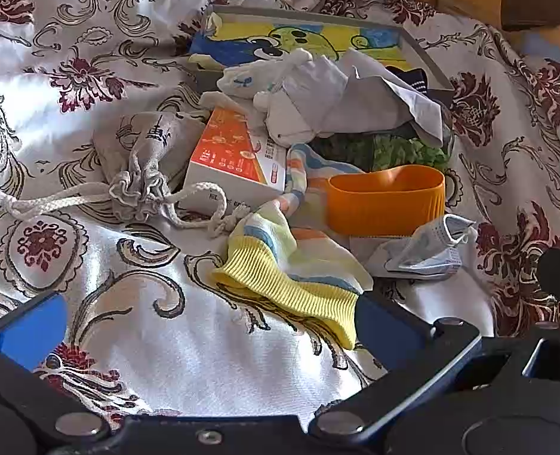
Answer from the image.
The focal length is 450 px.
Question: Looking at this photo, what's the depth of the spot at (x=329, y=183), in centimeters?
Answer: 33.9 centimeters.

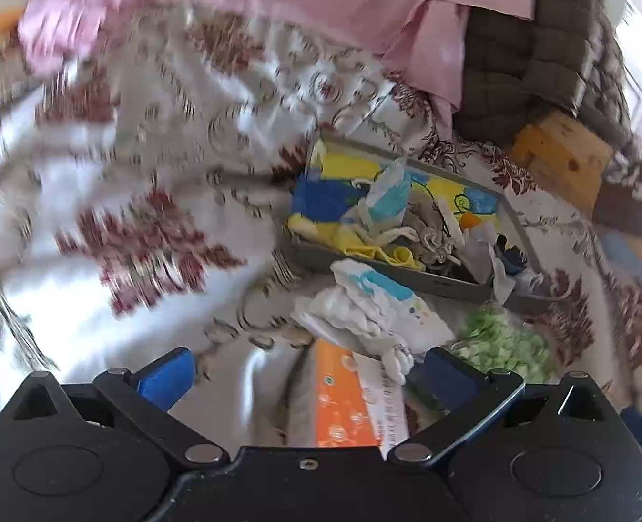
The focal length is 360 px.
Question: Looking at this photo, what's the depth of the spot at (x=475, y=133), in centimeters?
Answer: 74.9 centimeters.

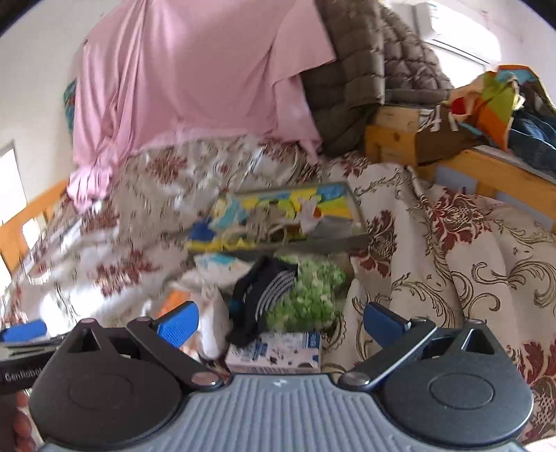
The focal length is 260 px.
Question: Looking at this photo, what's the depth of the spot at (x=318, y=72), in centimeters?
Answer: 75.4 centimeters.

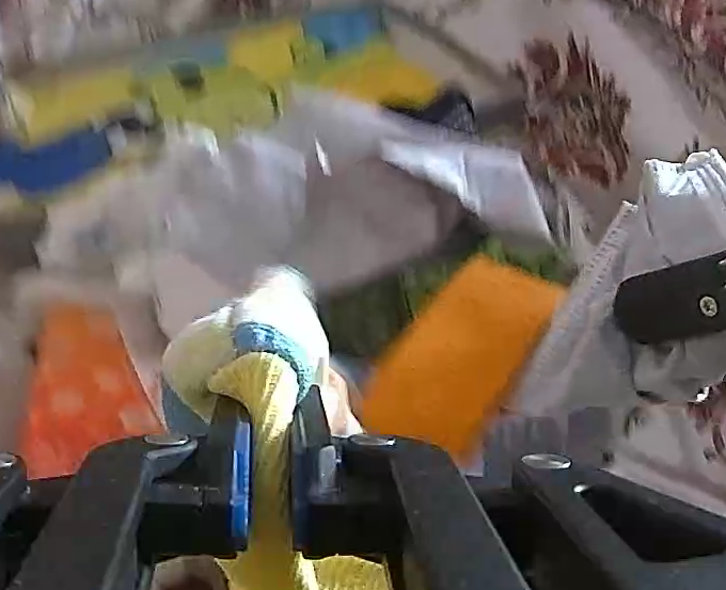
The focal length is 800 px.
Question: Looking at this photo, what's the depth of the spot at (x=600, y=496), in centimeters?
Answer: 9.1 centimeters.

